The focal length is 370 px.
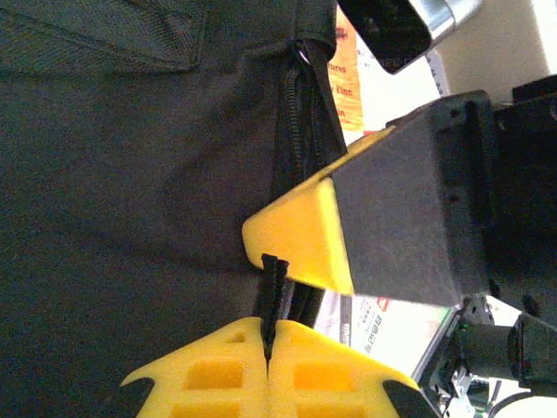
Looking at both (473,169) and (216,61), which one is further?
(216,61)

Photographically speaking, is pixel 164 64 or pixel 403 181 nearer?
pixel 403 181

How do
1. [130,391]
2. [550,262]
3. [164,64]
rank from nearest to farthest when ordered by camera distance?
[130,391] → [550,262] → [164,64]

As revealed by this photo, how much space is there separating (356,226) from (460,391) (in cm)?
44.4

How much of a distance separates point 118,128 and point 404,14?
10.6cm

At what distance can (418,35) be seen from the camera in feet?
0.396

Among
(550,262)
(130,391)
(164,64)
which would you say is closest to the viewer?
(130,391)

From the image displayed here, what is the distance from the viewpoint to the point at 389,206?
10.7cm

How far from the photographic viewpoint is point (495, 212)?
11.4 centimetres

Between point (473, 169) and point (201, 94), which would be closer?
point (473, 169)

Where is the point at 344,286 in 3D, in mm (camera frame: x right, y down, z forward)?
(19, 23, 108)

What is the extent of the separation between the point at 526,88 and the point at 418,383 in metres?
0.384

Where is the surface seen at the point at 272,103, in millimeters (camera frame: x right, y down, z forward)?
(-2, -45, 158)

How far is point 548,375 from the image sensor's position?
0.375m

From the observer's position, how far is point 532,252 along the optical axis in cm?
10.3

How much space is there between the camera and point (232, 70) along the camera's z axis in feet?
0.496

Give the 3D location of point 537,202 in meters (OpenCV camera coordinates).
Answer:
(0.071, -0.002, 0.102)

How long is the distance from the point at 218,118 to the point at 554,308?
126mm

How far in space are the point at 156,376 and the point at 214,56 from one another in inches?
4.96

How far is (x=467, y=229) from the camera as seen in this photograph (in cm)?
11.5

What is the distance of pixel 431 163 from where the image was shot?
0.349 ft

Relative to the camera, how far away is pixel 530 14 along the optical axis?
0.108 m

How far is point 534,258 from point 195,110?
0.123 meters
